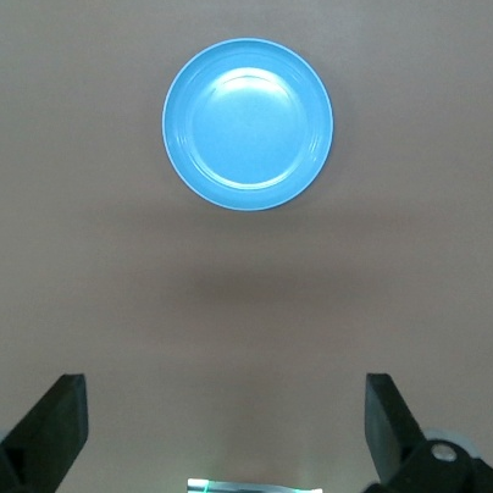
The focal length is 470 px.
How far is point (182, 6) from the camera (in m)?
0.545
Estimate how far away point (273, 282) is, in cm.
60.5
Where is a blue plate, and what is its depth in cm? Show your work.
Pixel: (247, 120)
Opposite edges: (247, 38), (247, 210)
Size in the image = 210 - 38 = 172 px
Actual size ~ 19.7 cm
Distance = focal length * actual size / size in the image = 470 * 19.7 / 172 = 53.8 cm
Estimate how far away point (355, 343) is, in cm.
61.5
